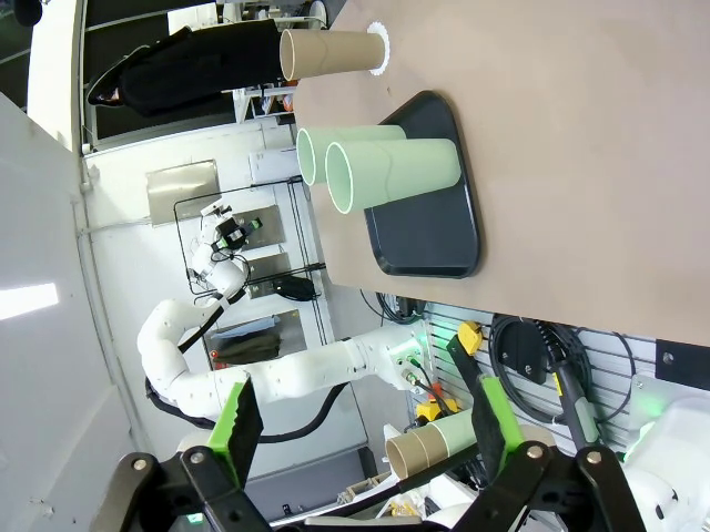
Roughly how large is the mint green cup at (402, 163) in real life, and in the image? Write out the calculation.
Real size ≈ 16.8 cm
Edge pixels: (328, 180), (456, 152)
Apparent size = √((456 − 328)² + (180 − 152)²) = 131 px
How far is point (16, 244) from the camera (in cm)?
206.1
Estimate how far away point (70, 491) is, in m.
1.876
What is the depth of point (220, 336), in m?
4.032
